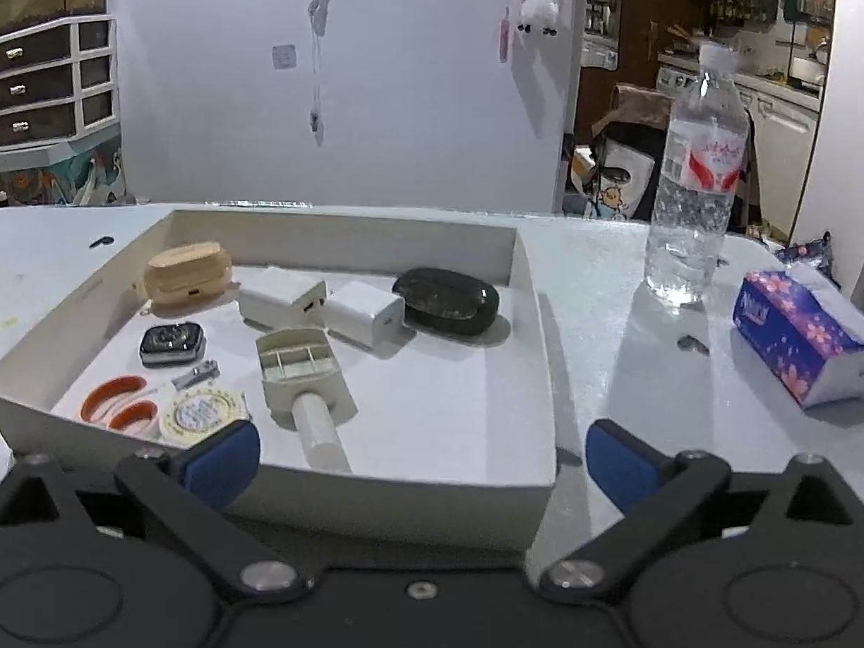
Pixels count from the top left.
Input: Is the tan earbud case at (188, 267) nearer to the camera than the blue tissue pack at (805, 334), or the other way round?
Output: the blue tissue pack
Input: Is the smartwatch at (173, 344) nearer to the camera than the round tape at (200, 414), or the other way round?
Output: the round tape
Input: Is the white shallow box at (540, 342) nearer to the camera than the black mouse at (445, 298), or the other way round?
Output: the white shallow box
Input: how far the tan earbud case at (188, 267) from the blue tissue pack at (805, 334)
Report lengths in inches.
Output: roughly 17.6 in
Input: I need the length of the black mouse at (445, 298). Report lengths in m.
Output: roughly 0.075 m
